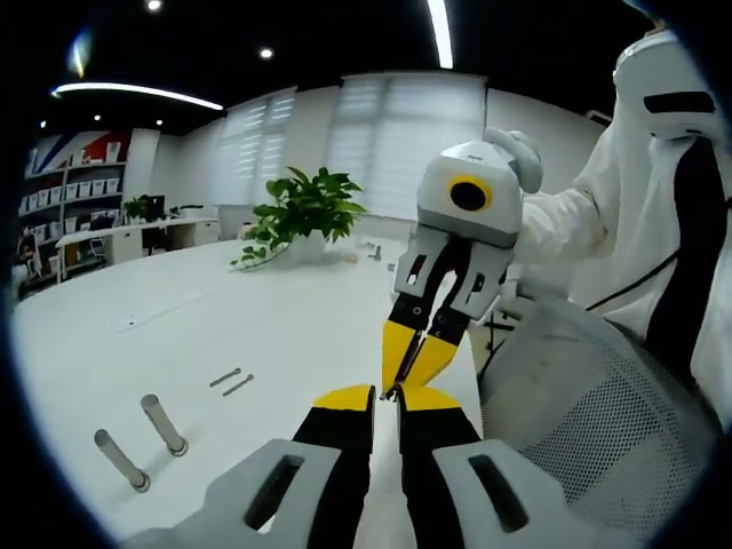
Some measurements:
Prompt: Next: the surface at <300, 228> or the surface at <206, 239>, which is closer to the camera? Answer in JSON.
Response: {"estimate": "surface at <300, 228>"}

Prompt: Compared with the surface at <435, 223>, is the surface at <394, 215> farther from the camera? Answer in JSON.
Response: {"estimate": true}

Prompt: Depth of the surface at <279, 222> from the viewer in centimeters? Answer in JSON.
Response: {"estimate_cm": 78.3}

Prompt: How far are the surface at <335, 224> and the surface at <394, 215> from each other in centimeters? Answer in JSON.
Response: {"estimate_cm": 171.2}

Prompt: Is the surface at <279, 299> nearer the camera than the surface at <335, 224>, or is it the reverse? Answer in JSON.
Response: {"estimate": "surface at <279, 299>"}

